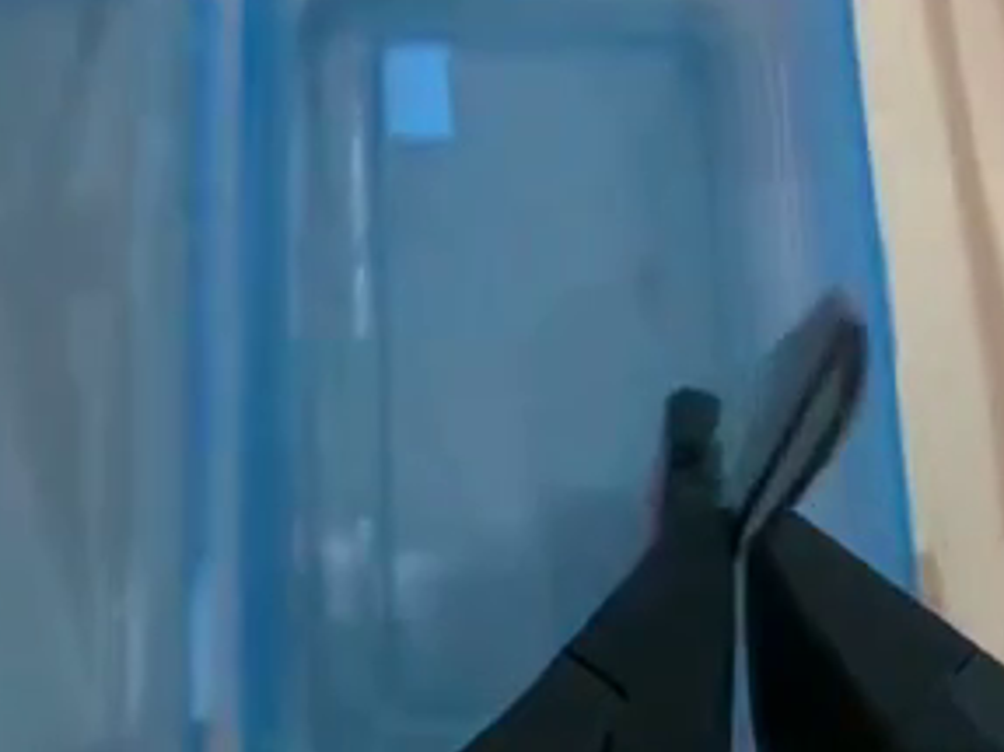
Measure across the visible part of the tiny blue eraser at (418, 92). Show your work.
Actual size ≈ 2.5 cm
Opposite edges: (418, 43), (418, 141)
Size in pixels = 141 − 43 = 98 px
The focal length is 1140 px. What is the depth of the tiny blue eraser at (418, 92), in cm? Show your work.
Distance = focal length × actual size ÷ size in pixels = 1140 × 2.5 ÷ 98 = 29.1 cm
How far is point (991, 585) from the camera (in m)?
0.280
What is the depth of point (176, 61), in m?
0.267
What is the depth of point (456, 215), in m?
0.273
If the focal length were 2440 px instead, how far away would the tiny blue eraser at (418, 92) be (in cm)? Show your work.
Distance = focal length × actual size ÷ size in pixels = 2440 × 2.5 ÷ 98 = 62.2 cm
